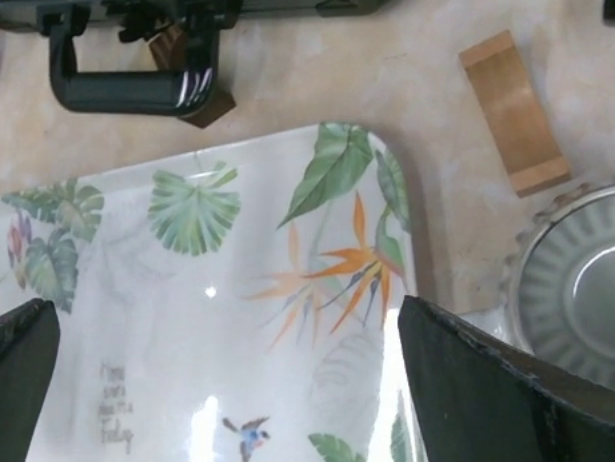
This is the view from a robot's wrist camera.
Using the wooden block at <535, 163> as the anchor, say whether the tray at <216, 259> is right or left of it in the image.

Left

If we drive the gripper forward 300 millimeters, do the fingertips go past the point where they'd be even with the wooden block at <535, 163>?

Yes

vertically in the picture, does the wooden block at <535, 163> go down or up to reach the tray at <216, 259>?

Down

